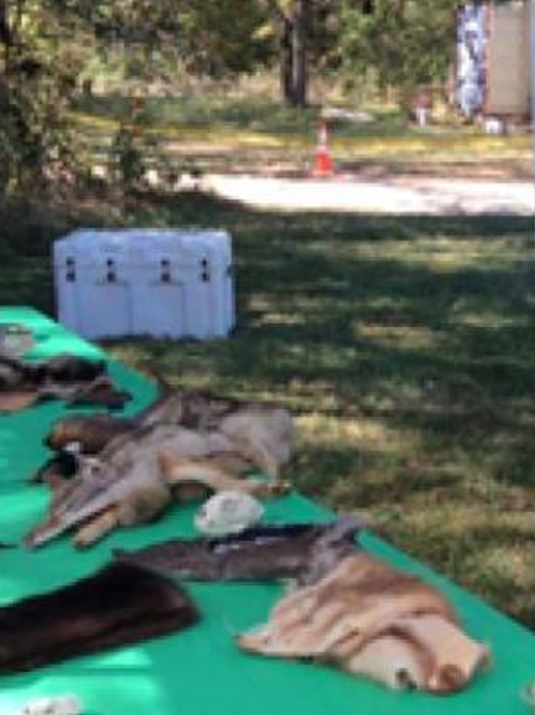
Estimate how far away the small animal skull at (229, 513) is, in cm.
292.8
